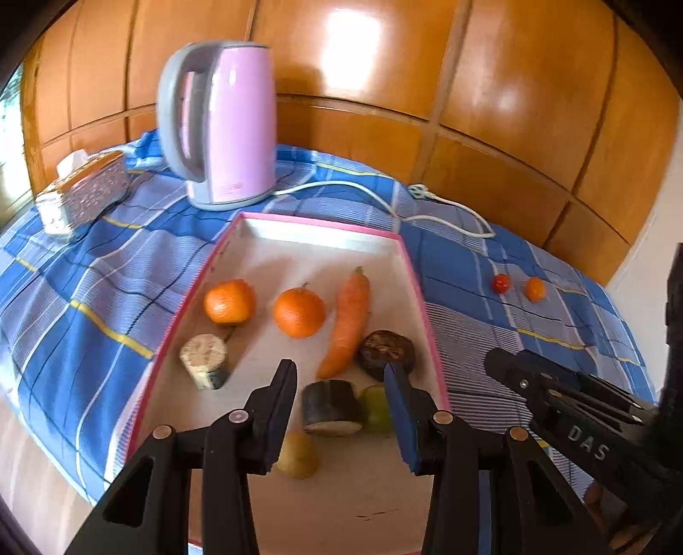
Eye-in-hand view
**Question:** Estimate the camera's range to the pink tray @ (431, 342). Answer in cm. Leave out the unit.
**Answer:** 18.7

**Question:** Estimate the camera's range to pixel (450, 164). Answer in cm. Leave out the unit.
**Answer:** 43.9

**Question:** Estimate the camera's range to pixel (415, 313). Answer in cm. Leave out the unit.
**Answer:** 22.0

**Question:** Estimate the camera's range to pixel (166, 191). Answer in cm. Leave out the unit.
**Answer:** 35.3

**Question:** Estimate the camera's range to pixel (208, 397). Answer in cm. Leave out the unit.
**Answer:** 15.1

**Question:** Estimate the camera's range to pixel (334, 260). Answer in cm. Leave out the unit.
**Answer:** 27.7

